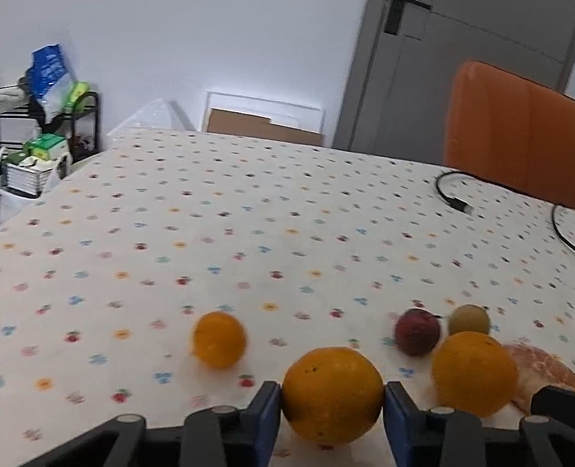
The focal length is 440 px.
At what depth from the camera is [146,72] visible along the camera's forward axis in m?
1.631

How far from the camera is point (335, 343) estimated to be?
0.713 ft

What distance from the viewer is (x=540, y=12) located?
1.364 meters

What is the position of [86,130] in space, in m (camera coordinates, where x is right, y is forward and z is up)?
(-0.865, 1.687, 0.458)

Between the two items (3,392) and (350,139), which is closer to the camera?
(3,392)

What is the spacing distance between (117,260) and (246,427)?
183 mm

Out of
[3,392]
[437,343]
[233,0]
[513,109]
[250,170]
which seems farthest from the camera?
[233,0]

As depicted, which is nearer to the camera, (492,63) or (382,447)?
(382,447)

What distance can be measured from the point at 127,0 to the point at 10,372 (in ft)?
5.763

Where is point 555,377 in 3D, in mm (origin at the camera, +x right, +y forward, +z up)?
(140, 187, -73)

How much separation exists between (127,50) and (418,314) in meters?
1.753

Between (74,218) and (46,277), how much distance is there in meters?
0.072

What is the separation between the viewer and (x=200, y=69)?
161.9 centimetres

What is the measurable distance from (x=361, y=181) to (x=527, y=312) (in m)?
0.216

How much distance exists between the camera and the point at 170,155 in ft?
1.361

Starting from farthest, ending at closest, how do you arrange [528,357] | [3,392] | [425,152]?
[425,152], [528,357], [3,392]

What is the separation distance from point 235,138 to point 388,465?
40.6 cm

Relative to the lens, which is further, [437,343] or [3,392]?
[437,343]

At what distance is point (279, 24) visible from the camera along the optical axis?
60.00 inches

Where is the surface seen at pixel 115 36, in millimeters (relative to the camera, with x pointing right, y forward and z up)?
(-720, 1562, 822)

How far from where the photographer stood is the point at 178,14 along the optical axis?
59.84 inches

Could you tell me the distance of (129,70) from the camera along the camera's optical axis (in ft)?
5.341

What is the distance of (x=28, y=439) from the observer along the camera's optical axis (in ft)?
0.447
